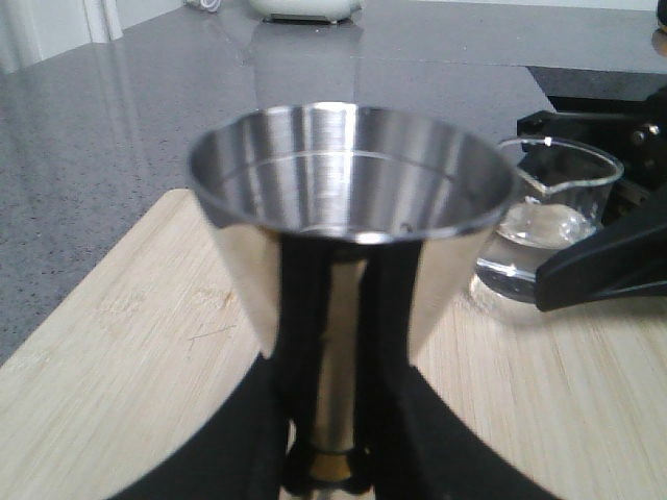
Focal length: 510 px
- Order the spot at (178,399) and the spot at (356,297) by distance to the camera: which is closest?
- the spot at (356,297)
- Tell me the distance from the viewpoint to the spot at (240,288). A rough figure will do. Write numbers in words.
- eight centimetres
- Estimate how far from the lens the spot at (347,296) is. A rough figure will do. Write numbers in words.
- six centimetres
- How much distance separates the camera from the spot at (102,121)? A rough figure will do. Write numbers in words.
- forty-eight centimetres
